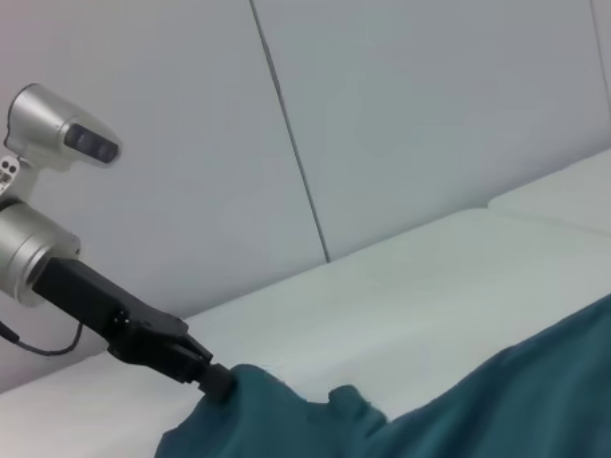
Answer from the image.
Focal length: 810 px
distance camera the point at (292, 269)
Use centimetres. 86.1
I need to know: is the point at (387, 55) nearer the camera than the point at (298, 322) is? Answer yes or no. No
What is the distance between the point at (299, 185) and the point at (97, 261), measured point to point? Use centimetres. 21.6
